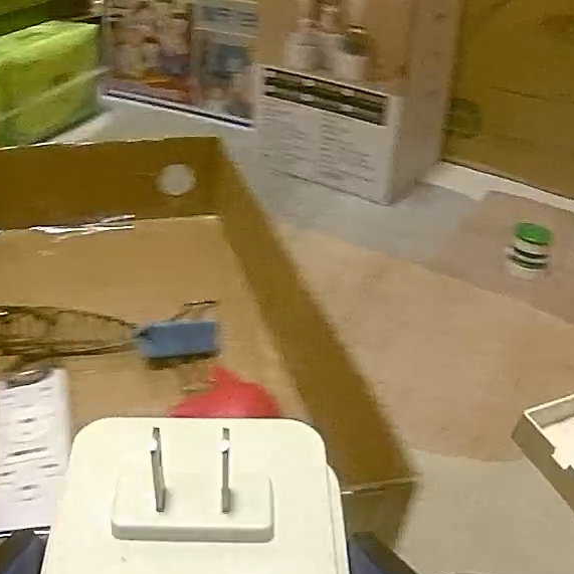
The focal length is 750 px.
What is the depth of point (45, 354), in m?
0.409
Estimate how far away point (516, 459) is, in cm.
35.8
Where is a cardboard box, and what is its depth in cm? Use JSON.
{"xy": [358, 32], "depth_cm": 50.9}
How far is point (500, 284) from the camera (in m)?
0.491
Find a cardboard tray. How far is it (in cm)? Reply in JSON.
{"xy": [90, 227], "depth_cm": 52.6}
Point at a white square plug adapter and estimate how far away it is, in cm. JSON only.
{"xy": [196, 572], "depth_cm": 12.4}
